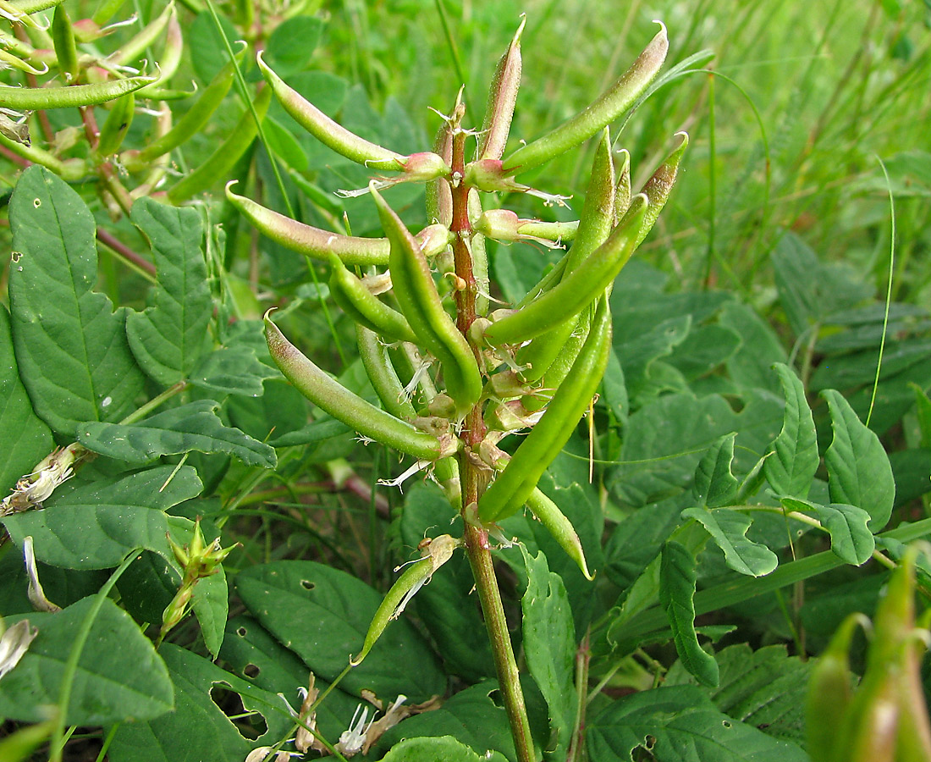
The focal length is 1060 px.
Prompt: Could you estimate how far the pink-tinged pod at (352, 402) is from the camera? In centimeters, please. Leave out the unit.
Response: 14.9

Prompt: Estimate how far from the lens the curved seed pod at (429, 310) is. In centimeters, please. Leave out the unit.
Response: 13.6

Prompt: How far would I have to move to get from the green leaf at (65, 309) to the pink-tinged pod at (352, 402) in a straight line? In centimeters, please. Leave out the unit.
Response: 6.4

